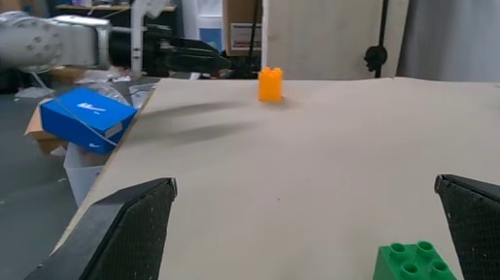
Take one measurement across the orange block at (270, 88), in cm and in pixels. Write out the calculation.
Physical size ≈ 4.7 cm
Edges: (270, 69), (270, 102)
Size in pixels = 102 - 69 = 33 px
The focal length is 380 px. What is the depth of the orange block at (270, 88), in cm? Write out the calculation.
Depth = focal length × physical size / size in pixels = 380 × 4.7 / 33 = 54.1 cm
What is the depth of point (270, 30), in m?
1.10
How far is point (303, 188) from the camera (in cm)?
33.8
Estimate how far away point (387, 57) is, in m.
1.13
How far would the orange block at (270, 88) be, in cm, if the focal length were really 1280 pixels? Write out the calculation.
Depth = focal length × physical size / size in pixels = 1280 × 4.7 / 33 = 182.3 cm
